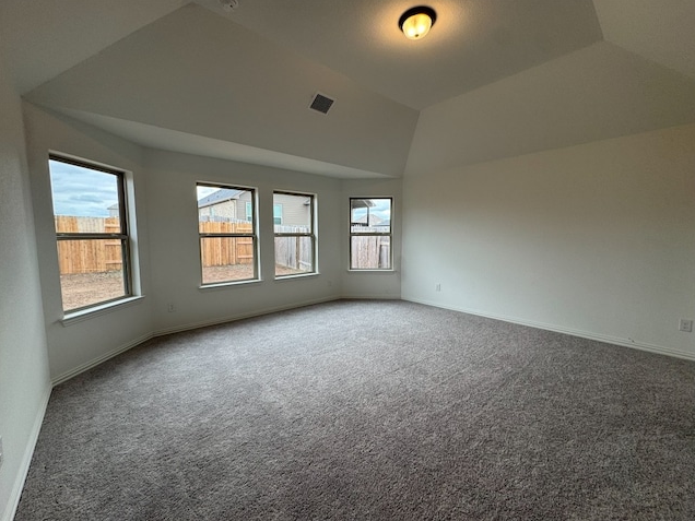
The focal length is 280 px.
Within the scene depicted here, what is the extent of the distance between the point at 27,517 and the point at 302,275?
3.87 meters

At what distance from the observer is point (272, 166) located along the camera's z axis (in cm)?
439

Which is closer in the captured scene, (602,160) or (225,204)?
(602,160)

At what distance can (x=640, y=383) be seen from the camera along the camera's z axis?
2441mm

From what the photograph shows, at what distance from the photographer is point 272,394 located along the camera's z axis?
7.53 ft

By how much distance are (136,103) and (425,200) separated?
413 cm

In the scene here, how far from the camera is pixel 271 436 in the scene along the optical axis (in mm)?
1826

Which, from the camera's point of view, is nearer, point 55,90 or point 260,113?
point 55,90

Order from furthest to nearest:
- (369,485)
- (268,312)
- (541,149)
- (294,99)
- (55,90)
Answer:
(268,312)
(541,149)
(294,99)
(55,90)
(369,485)

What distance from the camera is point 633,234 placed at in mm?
3167

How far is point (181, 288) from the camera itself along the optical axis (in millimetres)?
3733

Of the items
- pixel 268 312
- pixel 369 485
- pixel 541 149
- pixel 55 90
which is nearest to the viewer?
pixel 369 485

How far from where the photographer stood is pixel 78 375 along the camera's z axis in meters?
2.57

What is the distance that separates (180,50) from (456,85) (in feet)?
8.60

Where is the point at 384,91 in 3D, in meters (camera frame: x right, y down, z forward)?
(0.41, -1.88, 3.15)

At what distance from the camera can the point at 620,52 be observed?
7.79 ft

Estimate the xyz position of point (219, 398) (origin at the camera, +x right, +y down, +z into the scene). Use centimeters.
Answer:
(-102, 109, 225)

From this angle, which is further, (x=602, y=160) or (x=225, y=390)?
(x=602, y=160)

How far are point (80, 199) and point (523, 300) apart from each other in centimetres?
537

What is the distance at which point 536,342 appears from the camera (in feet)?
11.1

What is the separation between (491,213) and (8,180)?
16.1ft

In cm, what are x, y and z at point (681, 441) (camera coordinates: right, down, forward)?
(208, 113, 177)

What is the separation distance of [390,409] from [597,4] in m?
3.13
